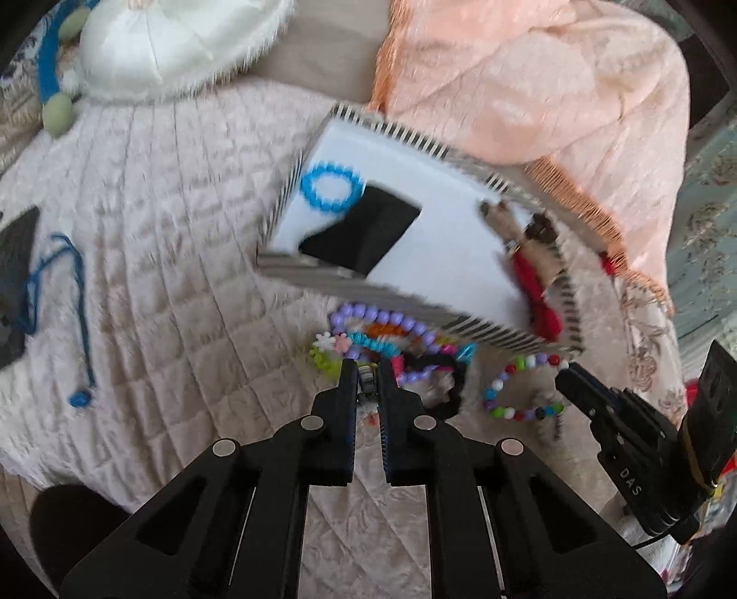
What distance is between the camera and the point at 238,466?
6.1 centimetres

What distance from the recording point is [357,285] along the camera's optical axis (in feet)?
0.592

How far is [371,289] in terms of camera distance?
0.182 meters

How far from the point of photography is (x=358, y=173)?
0.271 metres

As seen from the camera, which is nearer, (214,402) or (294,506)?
(294,506)

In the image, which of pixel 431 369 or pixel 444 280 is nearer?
pixel 431 369

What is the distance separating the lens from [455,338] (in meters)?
0.223

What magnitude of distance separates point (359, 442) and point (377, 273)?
128 millimetres

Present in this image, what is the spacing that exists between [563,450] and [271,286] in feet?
1.057

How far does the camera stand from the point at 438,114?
0.363 metres

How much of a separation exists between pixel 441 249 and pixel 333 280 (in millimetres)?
132

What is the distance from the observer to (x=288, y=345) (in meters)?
0.175

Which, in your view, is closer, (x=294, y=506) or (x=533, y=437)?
(x=294, y=506)

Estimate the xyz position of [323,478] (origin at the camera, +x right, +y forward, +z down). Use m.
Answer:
(-0.011, 0.066, 0.048)

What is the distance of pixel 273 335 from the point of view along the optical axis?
0.174m

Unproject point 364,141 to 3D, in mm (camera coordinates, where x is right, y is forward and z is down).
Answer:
(-1, 302, -192)

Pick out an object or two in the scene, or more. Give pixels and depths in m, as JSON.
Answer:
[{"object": "striped tray", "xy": [479, 323], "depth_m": 0.199}]

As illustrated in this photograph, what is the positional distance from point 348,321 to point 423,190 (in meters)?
0.186
